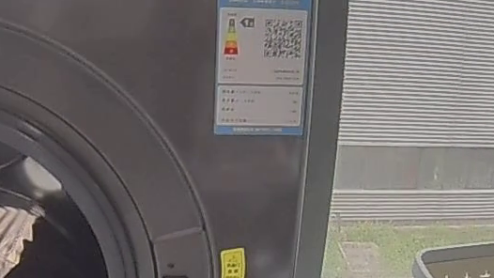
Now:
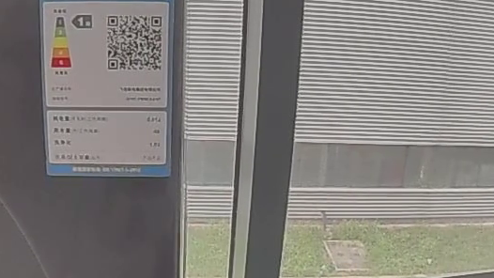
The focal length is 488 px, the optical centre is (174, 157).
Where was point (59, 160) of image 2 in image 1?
[224, 122]
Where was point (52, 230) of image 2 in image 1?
[211, 177]
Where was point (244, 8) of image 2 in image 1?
hidden
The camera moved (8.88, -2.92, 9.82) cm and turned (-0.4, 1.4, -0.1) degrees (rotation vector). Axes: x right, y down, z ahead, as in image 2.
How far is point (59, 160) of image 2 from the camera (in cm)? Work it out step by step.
In image 1: (224, 122)
Lens distortion: small
Corrected for the turn = (224, 122) rotated by (0.4, -1.4, 0.1) degrees = (212, 119)
Disparity in x = 212 − 59 = 153 px
Pixels from centre = 212 − 174 = 38 px
Depth = (focal length × move right − pixels from centre × move ahead) / disparity = (488 × 8.88 − 38 × 9.82) / 153 = (4333.44 − 373.16) / 153 = 3960.28 / 153 = 25.9 cm
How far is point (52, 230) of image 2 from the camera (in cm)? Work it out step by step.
In image 1: (211, 177)
Lens distortion: small
Corrected for the turn = (211, 177) rotated by (0.4, -1.4, 0.1) degrees = (199, 174)
Disparity in x = 199 − 52 = 147 px
Pixels from centre = 199 − 174 = 25 px
Depth = (focal length × move right − pixels from centre × move ahead) / disparity = (488 × 8.88 − 25 × 9.82) / 147 = (4333.44 − 245.5) / 147 = 4087.94 / 147 = 27.8 cm
